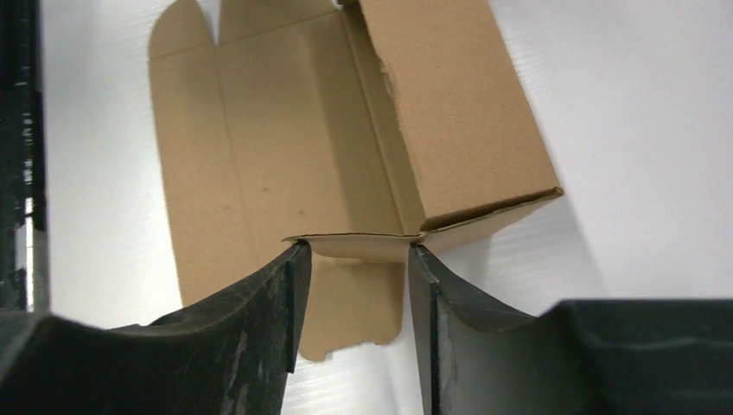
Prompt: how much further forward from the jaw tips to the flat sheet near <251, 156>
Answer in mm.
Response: 98 mm

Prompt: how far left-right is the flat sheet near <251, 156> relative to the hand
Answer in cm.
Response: 7.3 cm left

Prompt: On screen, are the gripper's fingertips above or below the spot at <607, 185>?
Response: below

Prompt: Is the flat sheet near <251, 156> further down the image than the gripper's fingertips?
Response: no

